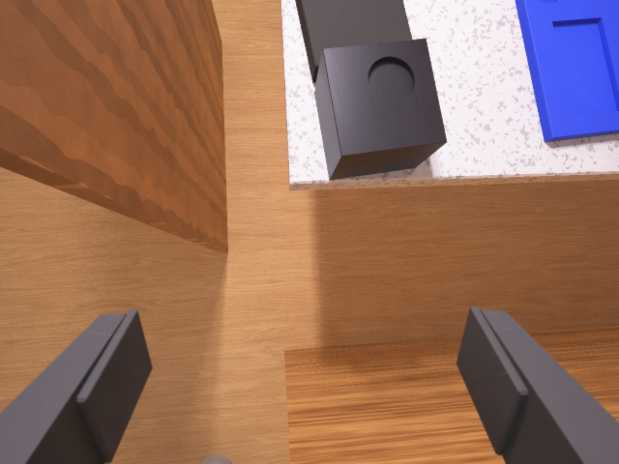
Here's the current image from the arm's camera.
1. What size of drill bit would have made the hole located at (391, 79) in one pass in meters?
around 0.034 meters
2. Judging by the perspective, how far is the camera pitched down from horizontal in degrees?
around 82 deg
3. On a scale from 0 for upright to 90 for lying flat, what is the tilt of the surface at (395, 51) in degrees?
around 89 deg
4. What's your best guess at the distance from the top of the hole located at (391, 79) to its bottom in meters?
around 0.005 meters
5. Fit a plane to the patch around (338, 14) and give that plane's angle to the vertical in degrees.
around 90 deg
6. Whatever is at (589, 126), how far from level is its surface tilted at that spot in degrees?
around 0 deg
